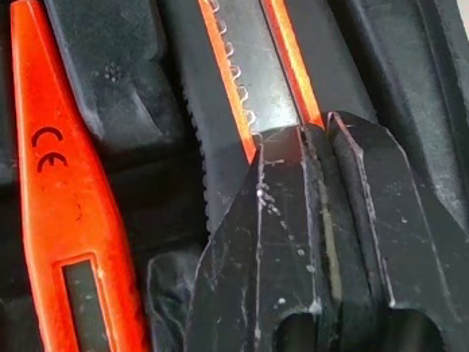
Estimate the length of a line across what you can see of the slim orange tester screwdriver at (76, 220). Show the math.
True size ≈ 1.6 cm
Edge pixels: (22, 231), (118, 213)
Size in pixels = sqrt((118 - 22)^2 + (231 - 213)^2) = 98 px
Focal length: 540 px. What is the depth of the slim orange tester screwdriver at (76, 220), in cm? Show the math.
Distance = focal length * true size / size in pixels = 540 * 1.6 / 98 = 8.8 cm
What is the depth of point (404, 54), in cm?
9.6
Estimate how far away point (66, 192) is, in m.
0.094
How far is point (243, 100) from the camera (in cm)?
9.8
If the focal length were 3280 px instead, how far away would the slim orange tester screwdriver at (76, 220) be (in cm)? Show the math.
Distance = focal length * true size / size in pixels = 3280 * 1.6 / 98 = 53.6 cm
